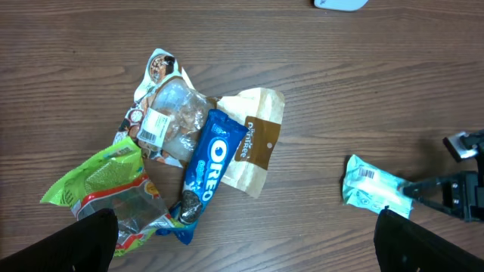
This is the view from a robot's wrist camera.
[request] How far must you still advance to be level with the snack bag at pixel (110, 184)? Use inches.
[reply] It's 7.1 in.
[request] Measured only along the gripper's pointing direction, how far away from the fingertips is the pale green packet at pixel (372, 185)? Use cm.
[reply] Estimated 24.2 cm.
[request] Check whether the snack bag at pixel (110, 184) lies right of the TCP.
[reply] No.
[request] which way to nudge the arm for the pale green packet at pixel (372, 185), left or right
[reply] Right, I think.
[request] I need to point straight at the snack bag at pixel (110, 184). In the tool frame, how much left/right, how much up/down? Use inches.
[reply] To line the gripper up with the snack bag at pixel (110, 184) in its own frame, it should move 6.6 in to the left and 4.7 in down.
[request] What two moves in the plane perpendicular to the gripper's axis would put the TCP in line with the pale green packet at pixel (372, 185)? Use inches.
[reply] It's 8.0 in to the right and 6.5 in down in the gripper's frame.
